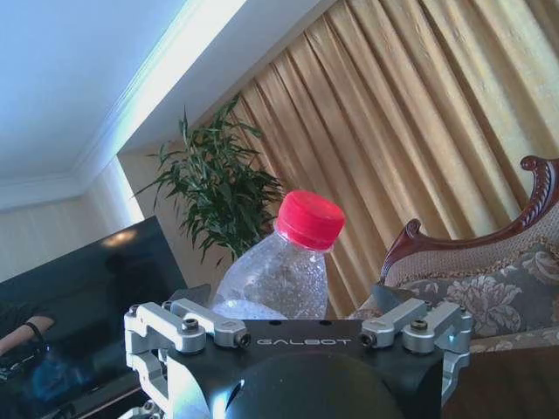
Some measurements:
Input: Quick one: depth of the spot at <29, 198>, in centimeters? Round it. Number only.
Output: 287
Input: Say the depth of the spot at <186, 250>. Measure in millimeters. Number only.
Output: 2885
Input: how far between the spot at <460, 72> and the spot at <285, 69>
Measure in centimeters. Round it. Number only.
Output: 121
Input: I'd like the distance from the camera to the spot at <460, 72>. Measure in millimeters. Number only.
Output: 1921
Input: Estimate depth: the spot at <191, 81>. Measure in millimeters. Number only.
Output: 2246
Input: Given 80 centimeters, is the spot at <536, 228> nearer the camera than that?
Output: No
